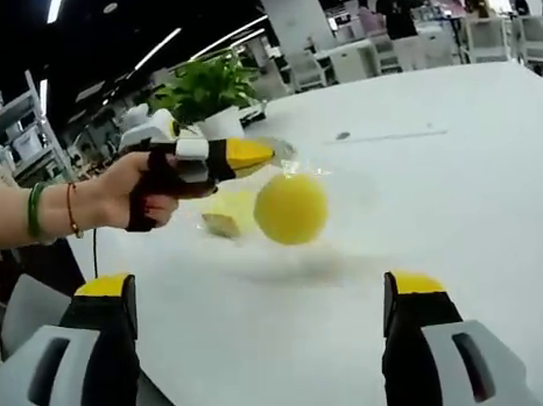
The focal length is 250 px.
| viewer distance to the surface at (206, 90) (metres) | 0.71 |
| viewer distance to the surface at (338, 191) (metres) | 0.40 |
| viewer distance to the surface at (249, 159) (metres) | 0.24 |
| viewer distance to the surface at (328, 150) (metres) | 0.53 |
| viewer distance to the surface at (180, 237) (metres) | 0.47 |
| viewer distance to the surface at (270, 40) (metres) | 4.59 |
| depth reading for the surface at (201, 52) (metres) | 4.47 |
